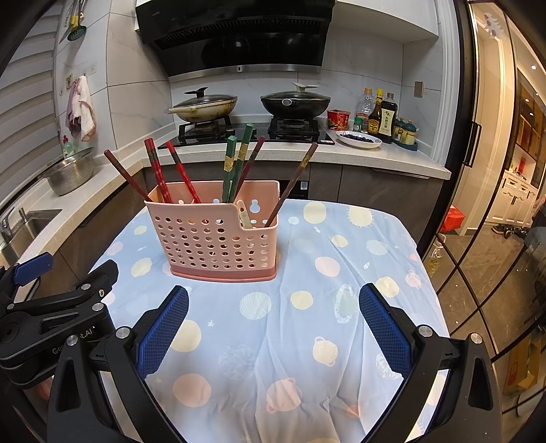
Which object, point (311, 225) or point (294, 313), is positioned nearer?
point (294, 313)

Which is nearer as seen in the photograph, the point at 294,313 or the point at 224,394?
the point at 224,394

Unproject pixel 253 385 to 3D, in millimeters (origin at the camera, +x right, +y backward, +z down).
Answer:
(-25, -204, 188)

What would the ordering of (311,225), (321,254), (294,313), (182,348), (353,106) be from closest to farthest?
(182,348), (294,313), (321,254), (311,225), (353,106)

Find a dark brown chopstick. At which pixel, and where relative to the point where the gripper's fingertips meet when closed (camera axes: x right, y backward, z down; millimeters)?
(293, 181), offset (26, -157, -103)

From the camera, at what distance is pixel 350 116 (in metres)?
1.093

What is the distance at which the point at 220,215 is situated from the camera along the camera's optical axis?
0.258 m

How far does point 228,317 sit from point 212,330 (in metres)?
0.031

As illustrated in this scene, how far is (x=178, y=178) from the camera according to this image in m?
0.791

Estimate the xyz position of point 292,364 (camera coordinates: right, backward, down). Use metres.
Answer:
(0.023, -0.228, 0.170)

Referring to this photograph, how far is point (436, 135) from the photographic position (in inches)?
27.81

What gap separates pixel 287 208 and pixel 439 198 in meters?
0.819

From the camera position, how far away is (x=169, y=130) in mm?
1112

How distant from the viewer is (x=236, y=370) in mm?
218

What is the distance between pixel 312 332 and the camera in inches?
10.40

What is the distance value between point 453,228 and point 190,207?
1.485 m

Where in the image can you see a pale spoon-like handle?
(245, 213)

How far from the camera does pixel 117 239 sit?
0.403 meters

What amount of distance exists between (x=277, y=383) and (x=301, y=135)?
88.4 cm
